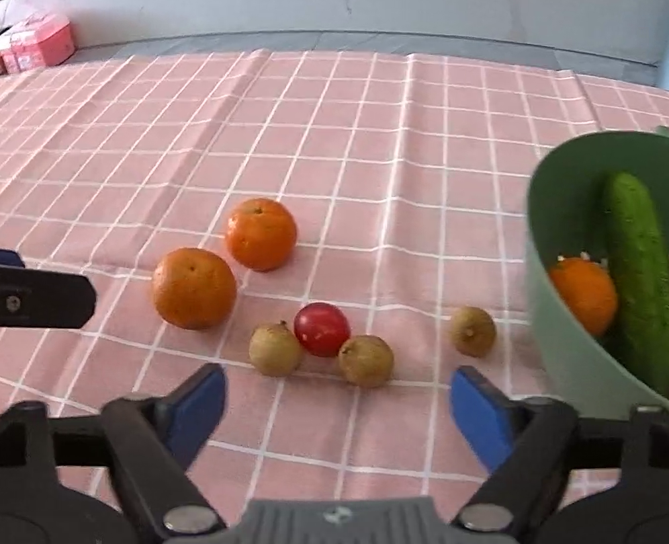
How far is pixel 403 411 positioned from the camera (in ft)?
0.750

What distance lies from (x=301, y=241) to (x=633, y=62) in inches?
64.80

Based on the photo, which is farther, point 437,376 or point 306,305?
point 306,305

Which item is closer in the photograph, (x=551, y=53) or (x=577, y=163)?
(x=577, y=163)

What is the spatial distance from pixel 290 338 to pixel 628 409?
6.03 inches

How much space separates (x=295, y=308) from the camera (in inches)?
10.90

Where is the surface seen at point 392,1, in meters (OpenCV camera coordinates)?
(0.184, -0.862, 1.439)

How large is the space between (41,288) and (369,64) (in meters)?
0.423

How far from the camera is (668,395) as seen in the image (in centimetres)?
18.9

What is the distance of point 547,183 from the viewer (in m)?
0.232

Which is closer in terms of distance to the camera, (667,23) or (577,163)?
(577,163)

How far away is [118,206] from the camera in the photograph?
34.9cm

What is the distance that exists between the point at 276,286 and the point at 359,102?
0.218 m

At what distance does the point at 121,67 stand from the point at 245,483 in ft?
1.692

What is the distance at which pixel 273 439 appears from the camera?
0.736 ft

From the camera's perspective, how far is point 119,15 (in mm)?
1588

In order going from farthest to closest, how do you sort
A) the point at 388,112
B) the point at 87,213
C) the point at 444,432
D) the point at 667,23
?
the point at 667,23
the point at 388,112
the point at 87,213
the point at 444,432

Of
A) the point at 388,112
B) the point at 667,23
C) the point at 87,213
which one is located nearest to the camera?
the point at 87,213

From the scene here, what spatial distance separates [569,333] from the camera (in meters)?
0.166

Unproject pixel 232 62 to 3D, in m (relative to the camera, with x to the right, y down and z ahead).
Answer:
(-0.112, -0.227, 0.509)

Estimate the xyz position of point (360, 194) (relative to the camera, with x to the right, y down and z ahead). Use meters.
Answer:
(0.018, -0.053, 0.340)

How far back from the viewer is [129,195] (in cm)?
35.7

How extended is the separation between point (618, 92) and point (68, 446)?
54.3cm
